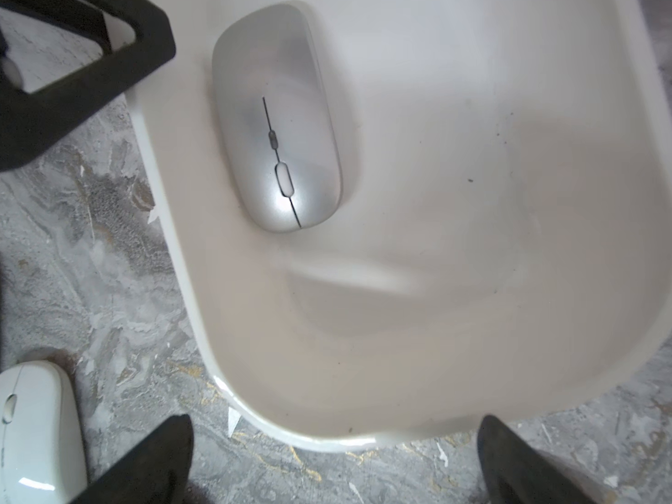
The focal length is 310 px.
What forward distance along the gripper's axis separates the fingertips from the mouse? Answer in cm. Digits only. 9.7
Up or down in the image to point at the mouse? up
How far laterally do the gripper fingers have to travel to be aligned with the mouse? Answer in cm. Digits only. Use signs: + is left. +2.9
